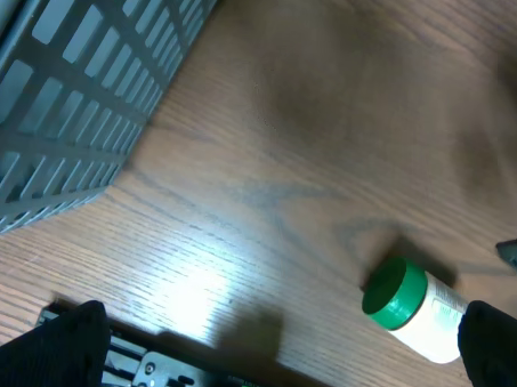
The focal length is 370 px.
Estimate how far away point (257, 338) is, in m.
0.376
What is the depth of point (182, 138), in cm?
37.1
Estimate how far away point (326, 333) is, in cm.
38.1
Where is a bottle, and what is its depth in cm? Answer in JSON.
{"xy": [411, 303], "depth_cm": 31.2}
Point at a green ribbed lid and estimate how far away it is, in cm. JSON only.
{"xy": [398, 281], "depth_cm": 32.2}
